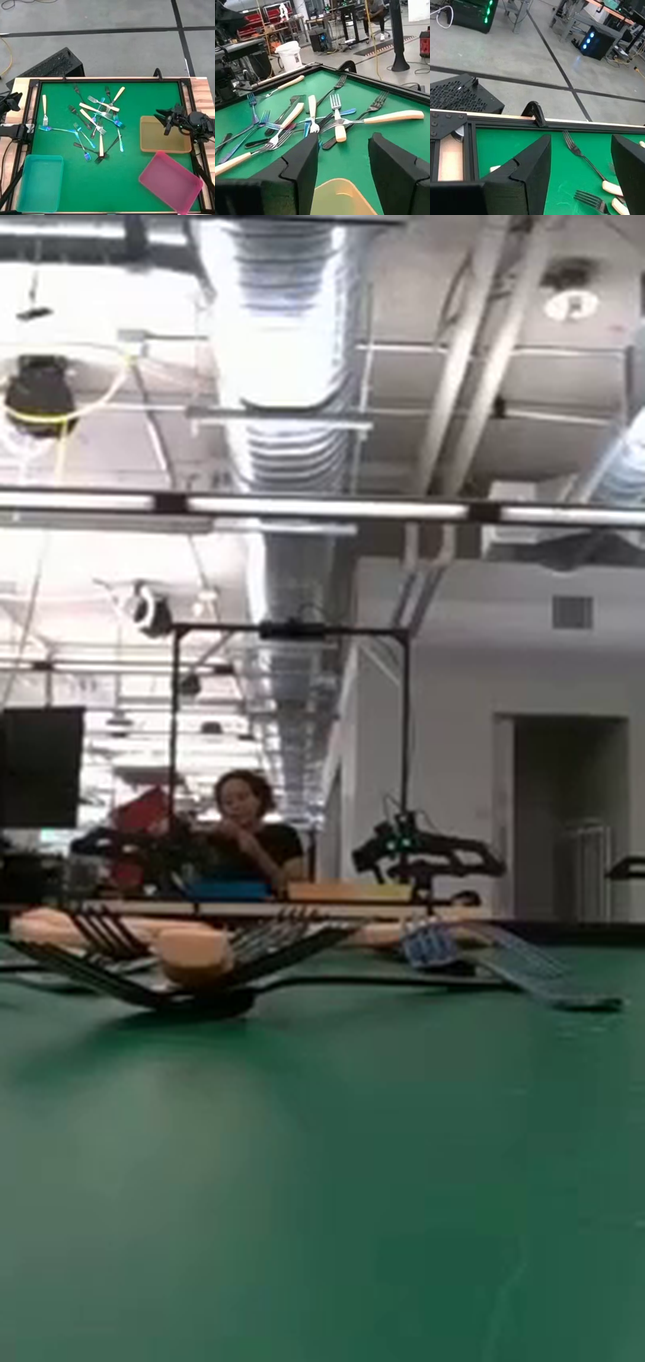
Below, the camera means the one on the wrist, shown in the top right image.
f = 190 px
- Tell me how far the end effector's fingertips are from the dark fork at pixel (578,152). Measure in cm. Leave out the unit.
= 35.9
